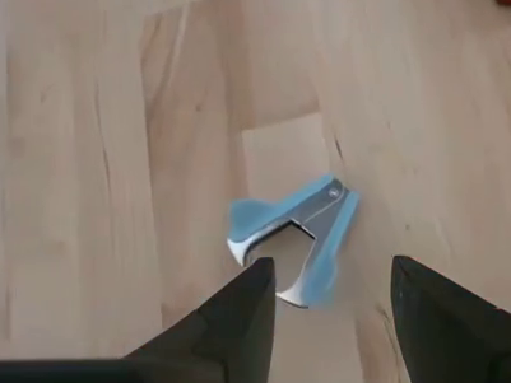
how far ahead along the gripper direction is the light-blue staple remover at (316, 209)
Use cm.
~6.5cm.
